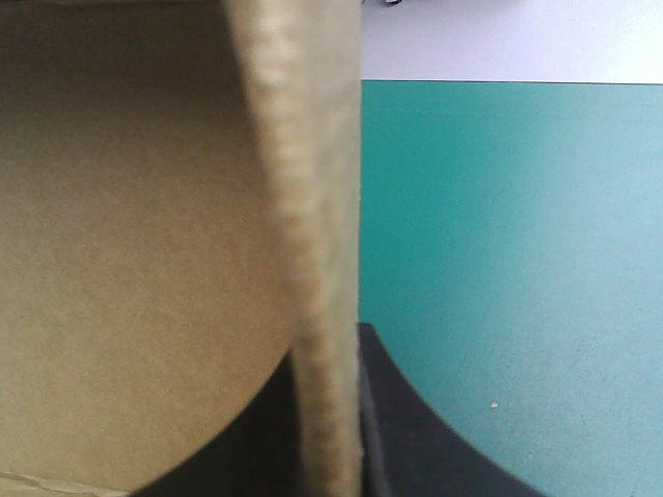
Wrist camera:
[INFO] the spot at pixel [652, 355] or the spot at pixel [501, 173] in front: the spot at pixel [652, 355]
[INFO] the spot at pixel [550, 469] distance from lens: 15.4 inches
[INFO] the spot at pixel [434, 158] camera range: 23.3 inches
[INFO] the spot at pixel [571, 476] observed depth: 15.1 inches
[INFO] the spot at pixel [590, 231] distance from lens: 18.7 inches
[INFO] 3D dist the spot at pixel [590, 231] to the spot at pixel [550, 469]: 8.3 inches
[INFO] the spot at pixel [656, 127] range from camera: 19.9 inches
